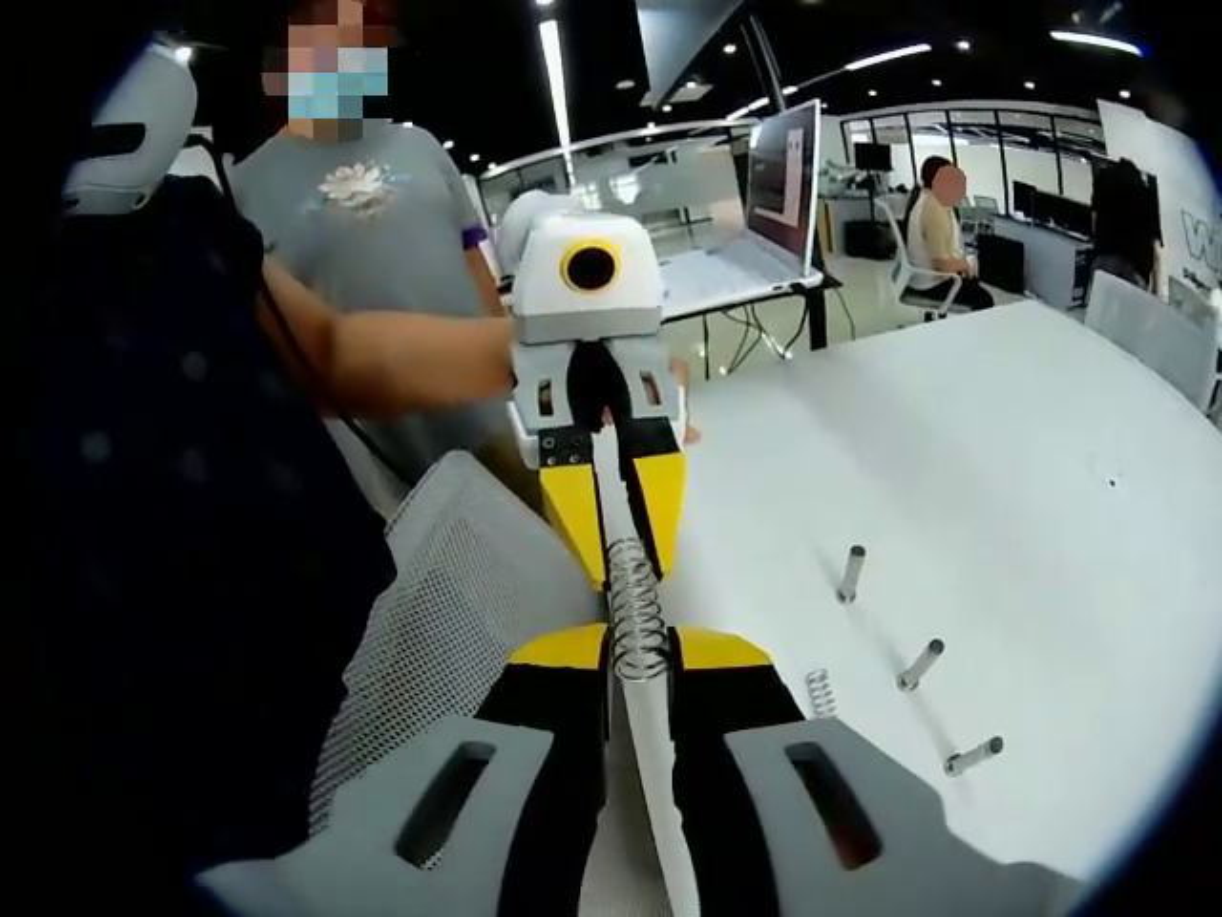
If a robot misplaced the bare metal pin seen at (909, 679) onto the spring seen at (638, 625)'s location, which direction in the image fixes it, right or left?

Right.

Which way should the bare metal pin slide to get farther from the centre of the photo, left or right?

Right.

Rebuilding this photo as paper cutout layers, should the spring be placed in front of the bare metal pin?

Yes.

